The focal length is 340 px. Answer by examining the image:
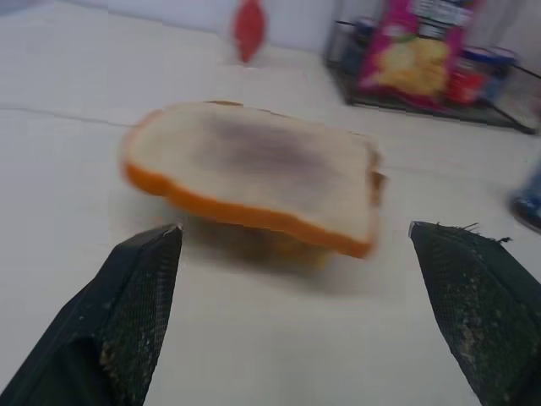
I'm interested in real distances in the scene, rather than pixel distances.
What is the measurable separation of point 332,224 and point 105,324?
0.381 feet

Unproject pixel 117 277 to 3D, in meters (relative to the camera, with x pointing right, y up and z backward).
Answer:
(-0.030, -0.014, -0.066)

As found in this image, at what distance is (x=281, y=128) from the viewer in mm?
224

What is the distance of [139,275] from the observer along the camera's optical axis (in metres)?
0.069

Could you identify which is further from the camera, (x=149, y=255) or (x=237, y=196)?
(x=237, y=196)

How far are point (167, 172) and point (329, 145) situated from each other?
10.5 centimetres

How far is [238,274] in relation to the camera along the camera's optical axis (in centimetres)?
19.1

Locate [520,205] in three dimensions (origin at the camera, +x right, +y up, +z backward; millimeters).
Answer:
(216, -1, -286)

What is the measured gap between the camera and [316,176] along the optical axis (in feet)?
0.614

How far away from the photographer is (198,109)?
0.224 metres

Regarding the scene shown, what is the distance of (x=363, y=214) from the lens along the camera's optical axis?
6.65 inches

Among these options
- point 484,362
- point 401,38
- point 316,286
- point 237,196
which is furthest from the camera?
point 401,38

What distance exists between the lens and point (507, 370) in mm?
63

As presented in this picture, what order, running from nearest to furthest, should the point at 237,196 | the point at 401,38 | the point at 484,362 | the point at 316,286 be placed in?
the point at 484,362 → the point at 237,196 → the point at 316,286 → the point at 401,38

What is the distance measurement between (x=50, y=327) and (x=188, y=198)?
4.03 inches

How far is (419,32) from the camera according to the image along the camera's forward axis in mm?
409

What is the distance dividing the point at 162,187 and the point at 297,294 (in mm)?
92

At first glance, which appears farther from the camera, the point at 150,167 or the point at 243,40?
the point at 243,40

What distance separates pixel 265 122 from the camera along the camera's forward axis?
22.6 centimetres

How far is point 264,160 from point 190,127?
2.07 inches

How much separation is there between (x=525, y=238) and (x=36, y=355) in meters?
0.326

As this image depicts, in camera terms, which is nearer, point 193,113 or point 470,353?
point 470,353

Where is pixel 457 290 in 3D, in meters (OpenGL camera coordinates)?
(0.044, -0.020, -0.078)
